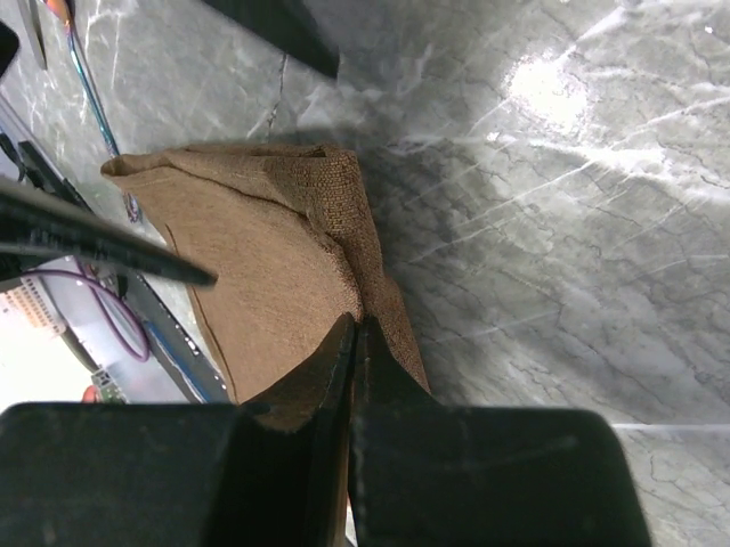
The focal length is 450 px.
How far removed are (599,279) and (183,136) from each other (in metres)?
0.224

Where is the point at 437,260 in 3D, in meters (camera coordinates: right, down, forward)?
(0.023, -0.004, 0.162)

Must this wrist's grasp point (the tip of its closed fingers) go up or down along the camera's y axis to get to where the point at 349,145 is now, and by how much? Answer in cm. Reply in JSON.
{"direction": "up", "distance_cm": 6.5}

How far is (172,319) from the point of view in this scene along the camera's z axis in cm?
41.2

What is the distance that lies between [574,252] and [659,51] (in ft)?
0.172

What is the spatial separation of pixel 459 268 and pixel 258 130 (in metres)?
0.111

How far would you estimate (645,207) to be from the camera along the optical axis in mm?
109

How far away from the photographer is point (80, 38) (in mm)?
282

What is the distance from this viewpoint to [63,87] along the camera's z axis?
1.123 ft

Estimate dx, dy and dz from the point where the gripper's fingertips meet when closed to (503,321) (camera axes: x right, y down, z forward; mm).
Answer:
(50, -1, 4)

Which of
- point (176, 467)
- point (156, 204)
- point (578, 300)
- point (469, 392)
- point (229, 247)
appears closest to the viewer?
point (176, 467)

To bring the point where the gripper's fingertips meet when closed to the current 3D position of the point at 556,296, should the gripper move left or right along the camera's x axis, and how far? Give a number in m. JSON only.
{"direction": "right", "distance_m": 0.061}

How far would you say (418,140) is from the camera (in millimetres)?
145

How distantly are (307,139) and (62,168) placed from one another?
392mm

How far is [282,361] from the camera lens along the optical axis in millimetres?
281

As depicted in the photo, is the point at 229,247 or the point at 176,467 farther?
the point at 229,247

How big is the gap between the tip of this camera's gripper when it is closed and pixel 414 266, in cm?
3.6

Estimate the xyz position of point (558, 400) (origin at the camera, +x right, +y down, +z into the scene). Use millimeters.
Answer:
(63, 44, 153)

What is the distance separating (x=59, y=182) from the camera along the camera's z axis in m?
0.464

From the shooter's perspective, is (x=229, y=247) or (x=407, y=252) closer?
(x=407, y=252)

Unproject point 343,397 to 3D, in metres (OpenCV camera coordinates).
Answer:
(-0.006, 0.024, 0.084)

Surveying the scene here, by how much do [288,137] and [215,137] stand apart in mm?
60

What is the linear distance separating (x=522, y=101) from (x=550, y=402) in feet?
0.330

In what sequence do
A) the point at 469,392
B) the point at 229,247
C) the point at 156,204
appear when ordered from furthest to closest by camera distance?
the point at 156,204 > the point at 229,247 > the point at 469,392

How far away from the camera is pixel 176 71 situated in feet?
0.734

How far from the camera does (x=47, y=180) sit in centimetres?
46.4

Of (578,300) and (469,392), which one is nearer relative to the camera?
(578,300)
